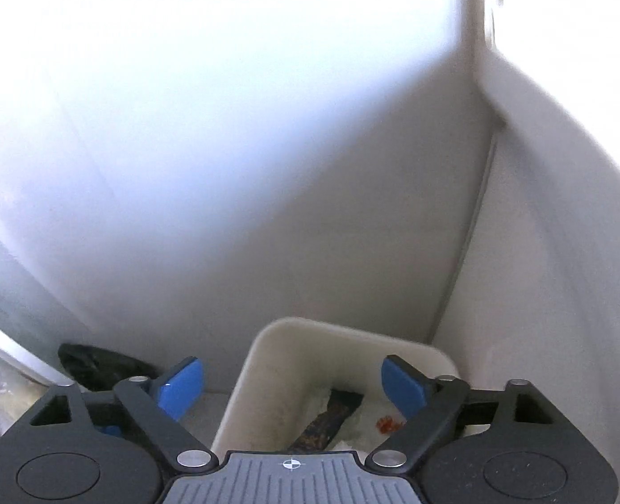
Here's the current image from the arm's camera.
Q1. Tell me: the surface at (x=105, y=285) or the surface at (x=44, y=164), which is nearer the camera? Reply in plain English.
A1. The surface at (x=44, y=164) sits closer.

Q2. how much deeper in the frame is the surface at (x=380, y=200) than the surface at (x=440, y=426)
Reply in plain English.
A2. It's 244 mm deeper.

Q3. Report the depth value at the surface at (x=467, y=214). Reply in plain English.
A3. About 316 mm.

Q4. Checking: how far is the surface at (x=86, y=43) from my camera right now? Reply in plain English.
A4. Its depth is about 174 mm.

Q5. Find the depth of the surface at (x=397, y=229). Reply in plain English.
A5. Close to 336 mm.

